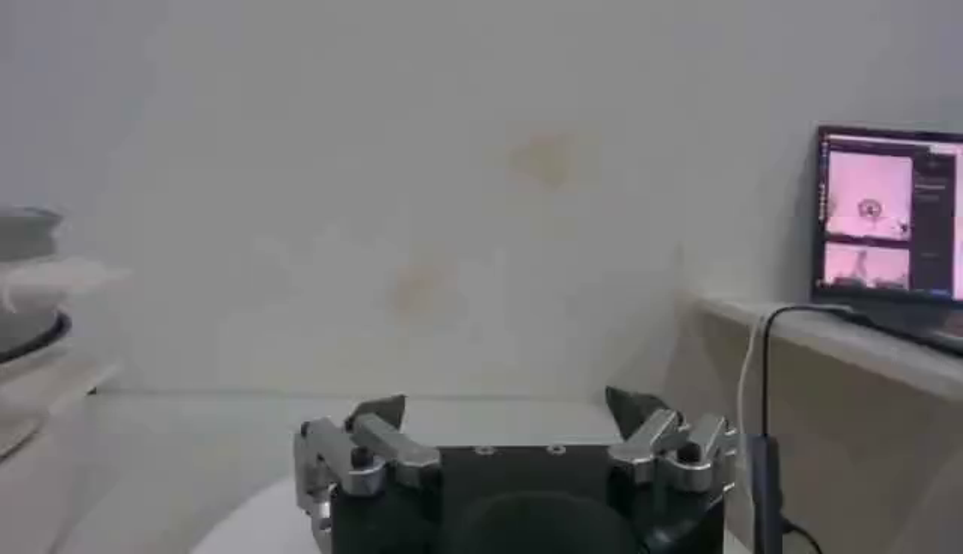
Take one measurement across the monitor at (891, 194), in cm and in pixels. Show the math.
Real span ≈ 22.7 cm
Opposite edges: (887, 297), (894, 131)
Span in pixels = √((894 - 887)² + (297 - 131)²) = 166 px
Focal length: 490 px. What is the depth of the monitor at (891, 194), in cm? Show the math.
Distance = focal length × real span / span in pixels = 490 × 22.7 / 166 = 67.0 cm
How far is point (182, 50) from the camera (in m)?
0.53
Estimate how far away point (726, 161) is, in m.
0.65
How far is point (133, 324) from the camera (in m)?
0.57
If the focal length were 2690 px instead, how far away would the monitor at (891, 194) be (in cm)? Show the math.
Distance = focal length × real span / span in pixels = 2690 × 22.7 / 166 = 367.8 cm
